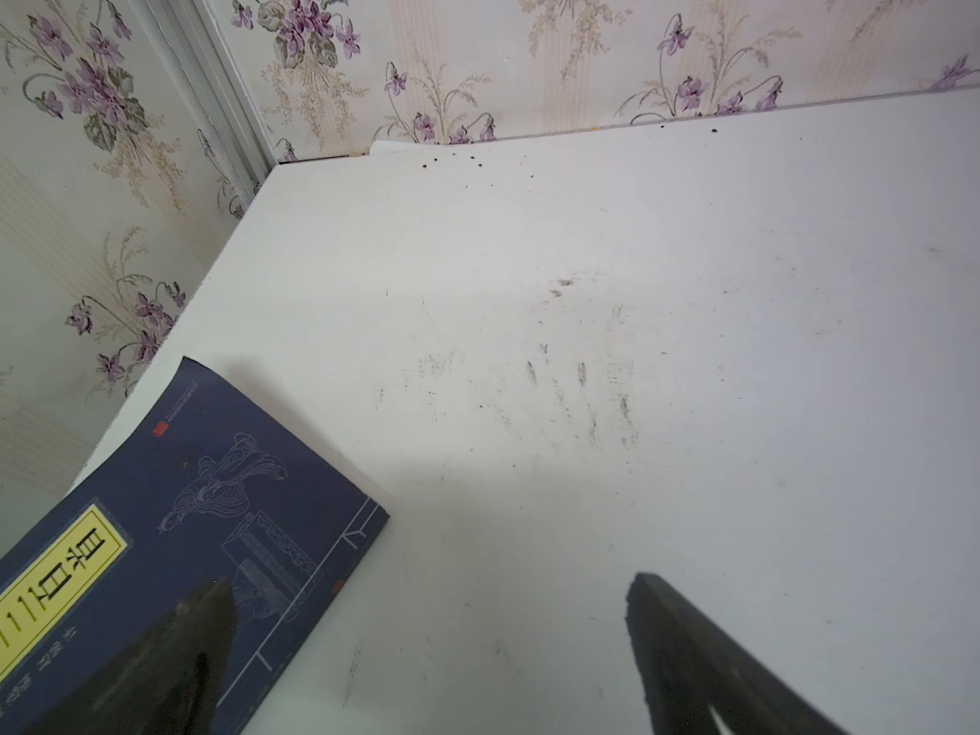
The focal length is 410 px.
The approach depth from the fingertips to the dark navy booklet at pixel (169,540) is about 7cm.
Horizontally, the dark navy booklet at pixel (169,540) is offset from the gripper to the left.
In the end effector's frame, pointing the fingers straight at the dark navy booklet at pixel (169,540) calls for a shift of 12cm to the left and 6cm down.
